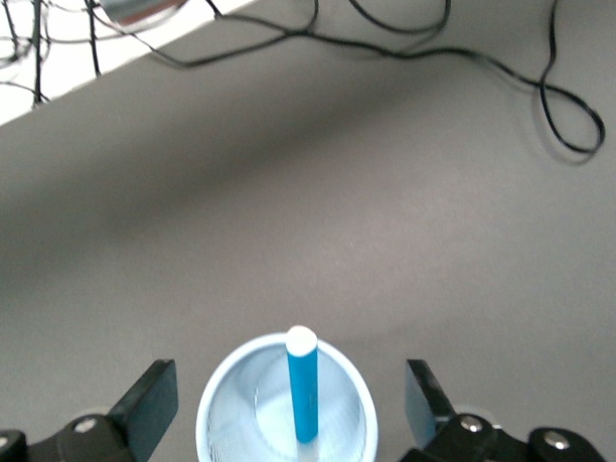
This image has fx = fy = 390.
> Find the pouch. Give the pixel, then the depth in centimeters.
Not in this picture.
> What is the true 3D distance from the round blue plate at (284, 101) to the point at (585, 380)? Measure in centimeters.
Not visible.
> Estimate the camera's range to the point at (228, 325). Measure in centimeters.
Approximately 31.0 cm.
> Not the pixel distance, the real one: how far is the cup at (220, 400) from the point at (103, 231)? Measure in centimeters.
Approximately 22.2 cm.
